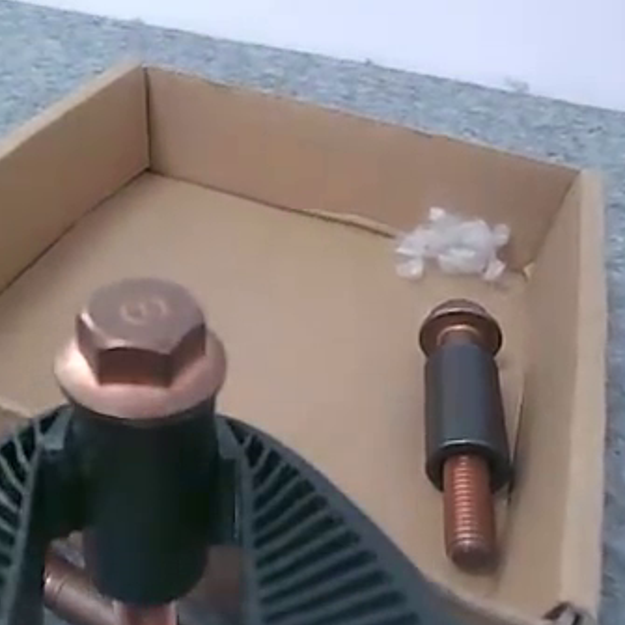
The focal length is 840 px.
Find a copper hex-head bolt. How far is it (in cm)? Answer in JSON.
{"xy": [467, 454], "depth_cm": 18.5}
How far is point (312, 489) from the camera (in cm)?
10.1
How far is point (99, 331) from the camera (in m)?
0.091
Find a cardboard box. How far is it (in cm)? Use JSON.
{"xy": [267, 202], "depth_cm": 29.2}
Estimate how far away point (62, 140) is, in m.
0.250
